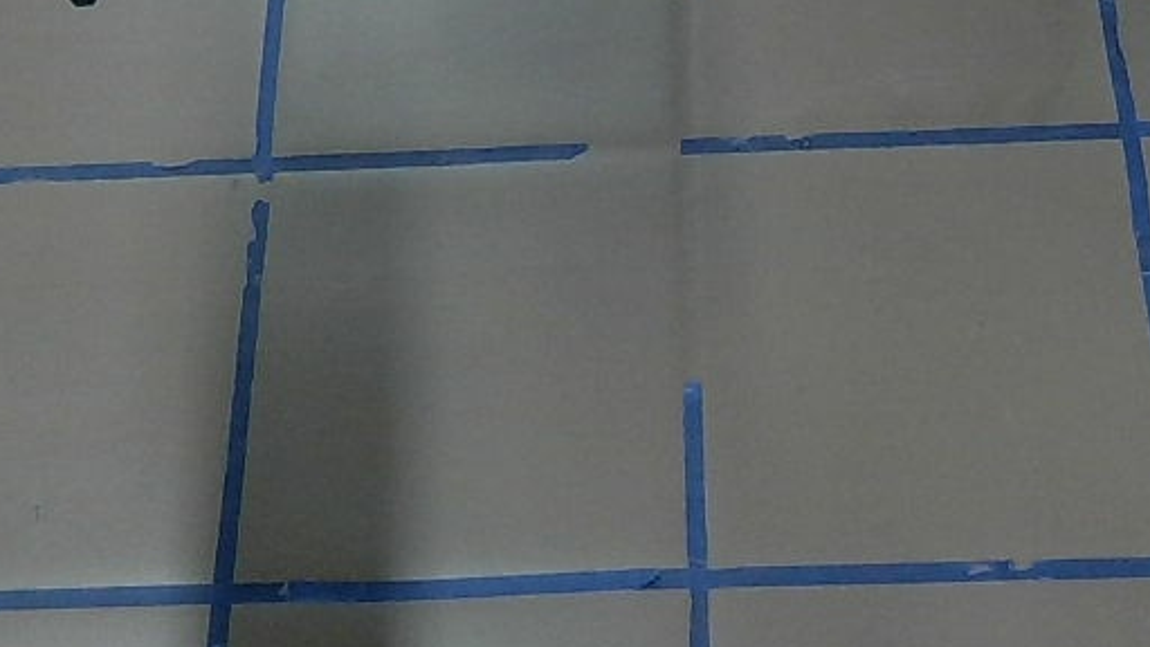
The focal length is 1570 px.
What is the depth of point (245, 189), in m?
0.890
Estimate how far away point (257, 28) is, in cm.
93.7
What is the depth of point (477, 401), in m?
0.831
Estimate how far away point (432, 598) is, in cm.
78.8
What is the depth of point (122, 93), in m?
0.917
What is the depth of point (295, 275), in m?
0.868
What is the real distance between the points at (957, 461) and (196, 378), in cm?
40.6
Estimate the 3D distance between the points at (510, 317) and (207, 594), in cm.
20.8
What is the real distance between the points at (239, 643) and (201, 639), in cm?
2.0
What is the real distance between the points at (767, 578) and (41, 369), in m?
0.407
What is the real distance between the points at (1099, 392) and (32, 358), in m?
0.571
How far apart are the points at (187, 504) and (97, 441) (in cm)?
6.2
